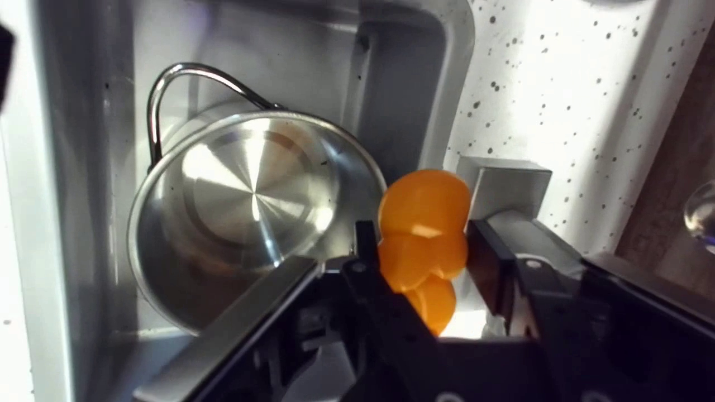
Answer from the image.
Query: What's the distance to the silver pot at pixel [254, 190] from the camera position? Tell me briefly.
Result: From the lens, the silver pot at pixel [254, 190] is about 0.246 meters away.
Query: How far does the camera sit from the grey sink at pixel [313, 61]? Tell me briefly.
Result: The distance between the lens and the grey sink at pixel [313, 61] is 0.238 meters.
Query: what is distance of point [179, 185] to the camera
Tell me briefly.
Result: Point [179, 185] is at a depth of 0.227 meters.
Query: Okay, point [222, 18] versus point [287, 372]: which one's closer to the camera? Tell me briefly.
Result: Between point [222, 18] and point [287, 372], the one that comes first in depth is point [287, 372].
Query: Distance of point [187, 168] from the lens? Tell me briefly.
Result: Looking through the camera, point [187, 168] is about 0.228 meters away.
Query: Of point [619, 61] and point [614, 204], is the latter farther from the camera? Answer yes or no.
Result: yes
Query: Estimate the camera's range to point [623, 191]. Tell me briefly.
Result: The camera sees point [623, 191] at a depth of 0.289 meters.
Query: Give me the direct distance from point [614, 204] to the silver pot at pixel [254, 190]. Tell me briefly.
Result: From point [614, 204] to the silver pot at pixel [254, 190] it is 0.249 meters.
